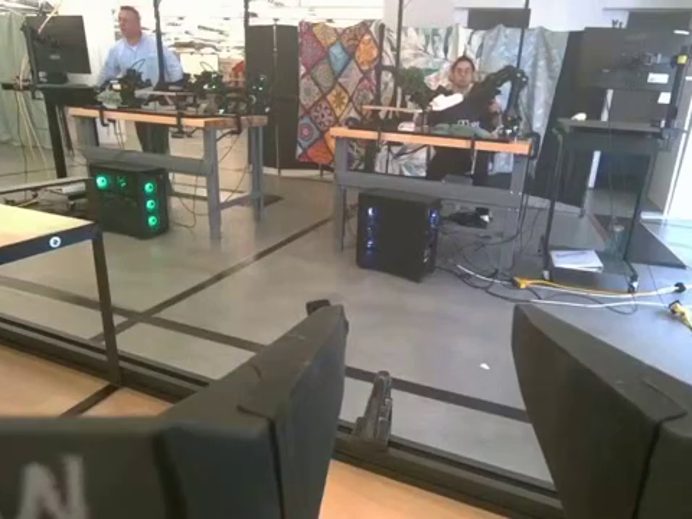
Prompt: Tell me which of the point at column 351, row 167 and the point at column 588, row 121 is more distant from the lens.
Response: The point at column 351, row 167.

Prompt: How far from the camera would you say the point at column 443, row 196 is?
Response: About 2.91 m.

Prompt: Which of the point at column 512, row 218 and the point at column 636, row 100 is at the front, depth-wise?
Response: The point at column 636, row 100.

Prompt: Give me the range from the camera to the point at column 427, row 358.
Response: About 2.08 m.

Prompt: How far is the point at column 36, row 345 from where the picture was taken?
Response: About 0.46 m.

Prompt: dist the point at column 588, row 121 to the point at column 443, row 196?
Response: About 0.96 m.

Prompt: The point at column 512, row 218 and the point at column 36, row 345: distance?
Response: About 2.90 m.

